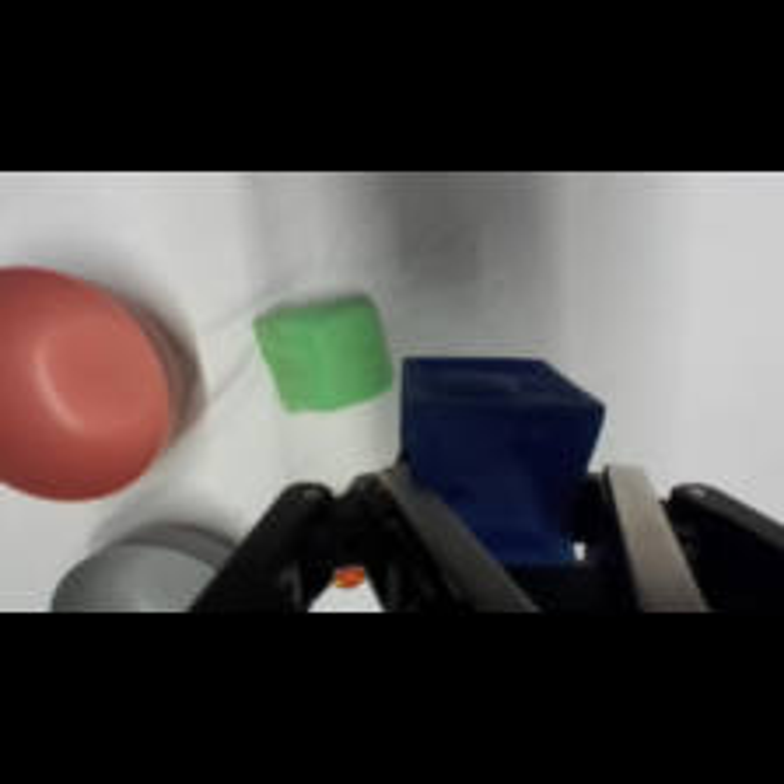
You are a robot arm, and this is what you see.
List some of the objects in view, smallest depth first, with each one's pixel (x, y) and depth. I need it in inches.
- green cube: [323, 358]; 12.1 in
- red bowl: [89, 390]; 14.0 in
- gray bowl: [162, 568]; 15.6 in

